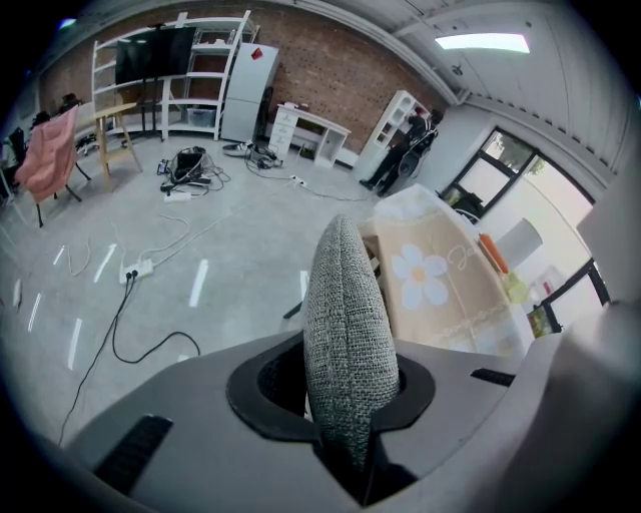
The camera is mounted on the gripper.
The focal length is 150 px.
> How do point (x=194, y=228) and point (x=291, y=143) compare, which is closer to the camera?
point (x=194, y=228)
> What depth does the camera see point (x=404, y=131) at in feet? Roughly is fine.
approx. 8 ft
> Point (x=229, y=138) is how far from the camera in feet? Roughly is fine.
approx. 6 ft
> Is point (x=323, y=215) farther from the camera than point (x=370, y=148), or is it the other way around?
point (x=370, y=148)
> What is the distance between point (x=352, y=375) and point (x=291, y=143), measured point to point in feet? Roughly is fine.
approx. 11 ft
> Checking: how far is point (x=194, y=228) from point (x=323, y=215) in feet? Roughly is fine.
approx. 4 ft
